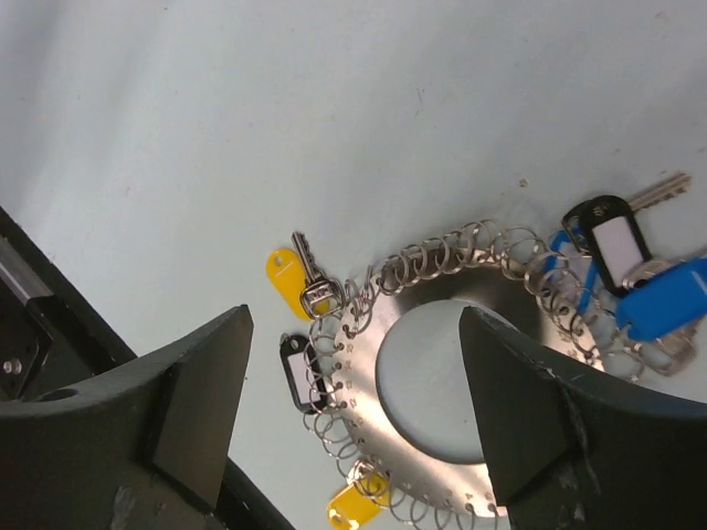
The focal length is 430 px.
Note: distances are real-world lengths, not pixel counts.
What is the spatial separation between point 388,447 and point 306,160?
17.2cm

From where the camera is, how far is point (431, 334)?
0.232 metres

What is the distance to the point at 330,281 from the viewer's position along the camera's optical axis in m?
0.251

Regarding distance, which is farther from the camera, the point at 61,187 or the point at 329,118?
the point at 61,187

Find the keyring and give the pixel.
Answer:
(377, 338)

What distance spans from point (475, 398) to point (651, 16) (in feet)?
0.601

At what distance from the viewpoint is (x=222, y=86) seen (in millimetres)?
272

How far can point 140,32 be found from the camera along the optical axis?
0.966 ft

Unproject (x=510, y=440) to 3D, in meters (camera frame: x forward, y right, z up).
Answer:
(0.101, 0.036, -0.040)

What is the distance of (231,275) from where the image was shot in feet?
0.916

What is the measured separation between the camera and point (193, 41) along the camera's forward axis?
0.278m

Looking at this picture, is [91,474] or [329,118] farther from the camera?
[329,118]

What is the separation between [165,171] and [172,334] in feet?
0.370

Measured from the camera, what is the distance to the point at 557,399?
0.077m

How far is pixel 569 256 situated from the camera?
0.204m

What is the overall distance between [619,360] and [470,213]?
0.098 m

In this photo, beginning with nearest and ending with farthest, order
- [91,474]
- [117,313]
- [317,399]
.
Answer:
1. [91,474]
2. [317,399]
3. [117,313]

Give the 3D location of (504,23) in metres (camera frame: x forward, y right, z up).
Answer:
(0.208, 0.071, 0.119)
